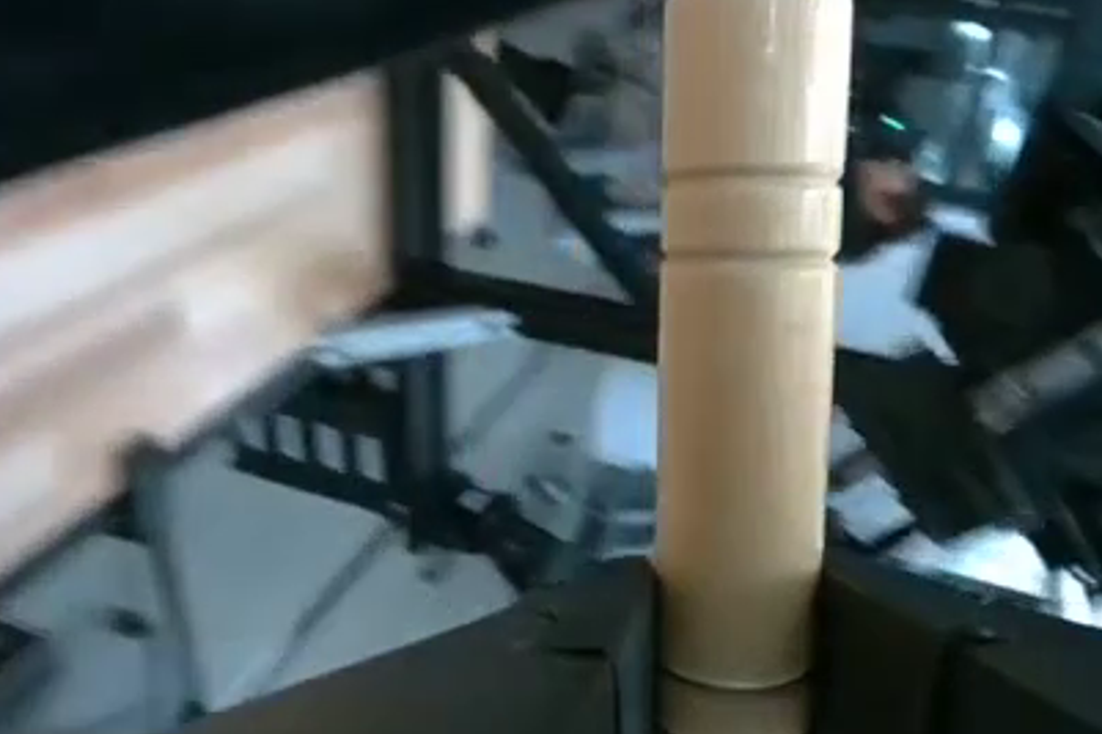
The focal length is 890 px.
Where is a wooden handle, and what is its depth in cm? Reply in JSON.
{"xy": [754, 136], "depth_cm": 8.3}
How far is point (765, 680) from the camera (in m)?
0.09
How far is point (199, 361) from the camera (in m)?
0.52
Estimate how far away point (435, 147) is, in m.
0.70
